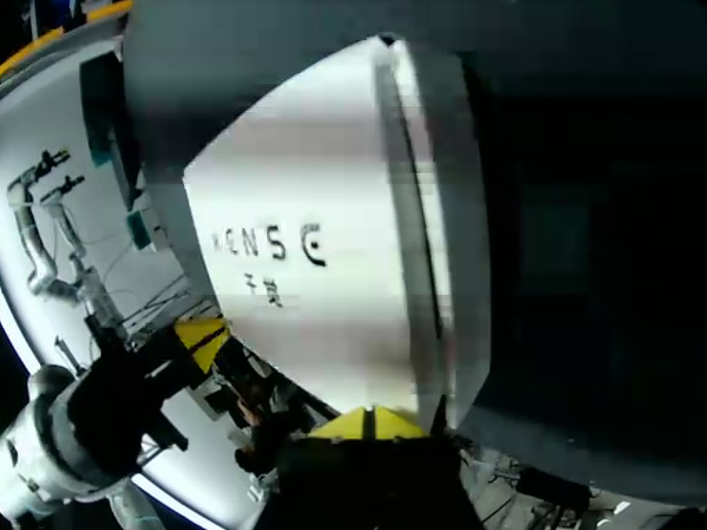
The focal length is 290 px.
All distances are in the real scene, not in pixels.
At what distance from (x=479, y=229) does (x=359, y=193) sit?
4.3 cm

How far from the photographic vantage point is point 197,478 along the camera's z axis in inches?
102.41

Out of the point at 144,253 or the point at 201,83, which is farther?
the point at 144,253

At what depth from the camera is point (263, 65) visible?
0.14 meters

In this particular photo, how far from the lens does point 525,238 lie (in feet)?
0.30

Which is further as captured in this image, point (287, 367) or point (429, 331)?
point (287, 367)

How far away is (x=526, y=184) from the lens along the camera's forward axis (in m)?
0.08

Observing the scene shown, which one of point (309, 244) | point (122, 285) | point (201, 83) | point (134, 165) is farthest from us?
point (122, 285)

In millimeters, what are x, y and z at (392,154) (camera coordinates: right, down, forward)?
(9, -27, 67)

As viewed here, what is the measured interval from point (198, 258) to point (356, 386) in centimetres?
41.3

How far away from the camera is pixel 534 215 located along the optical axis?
0.282ft

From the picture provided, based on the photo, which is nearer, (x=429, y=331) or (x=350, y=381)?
(x=429, y=331)

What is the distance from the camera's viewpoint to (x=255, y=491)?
247.7 centimetres

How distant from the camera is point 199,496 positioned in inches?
100.87

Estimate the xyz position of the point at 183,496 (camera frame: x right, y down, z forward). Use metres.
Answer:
(-2.308, 2.920, 2.378)

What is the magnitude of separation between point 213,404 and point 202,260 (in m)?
2.90

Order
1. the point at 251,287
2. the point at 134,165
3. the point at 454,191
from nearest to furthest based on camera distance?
the point at 454,191
the point at 251,287
the point at 134,165

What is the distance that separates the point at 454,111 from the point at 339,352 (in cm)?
9.6

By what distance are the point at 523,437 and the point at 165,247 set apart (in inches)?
115.10

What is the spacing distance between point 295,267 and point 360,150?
0.06 meters

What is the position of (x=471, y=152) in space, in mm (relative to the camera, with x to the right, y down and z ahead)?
(36, -36, 81)

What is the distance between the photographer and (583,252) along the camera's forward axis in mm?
77

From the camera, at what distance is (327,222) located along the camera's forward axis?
0.290 feet
